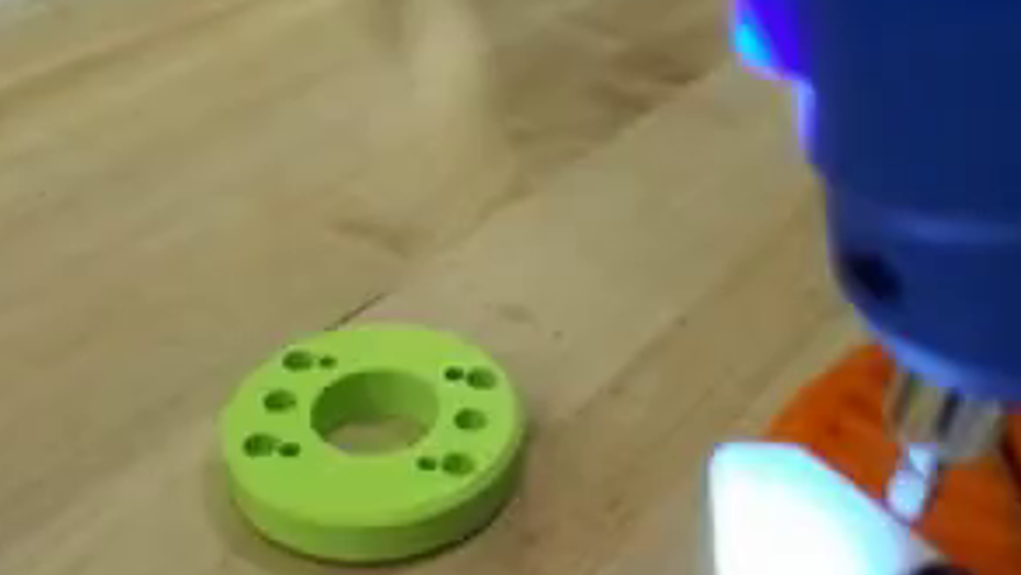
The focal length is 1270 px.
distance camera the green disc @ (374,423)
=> 40.4 centimeters
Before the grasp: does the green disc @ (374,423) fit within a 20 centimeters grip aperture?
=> yep
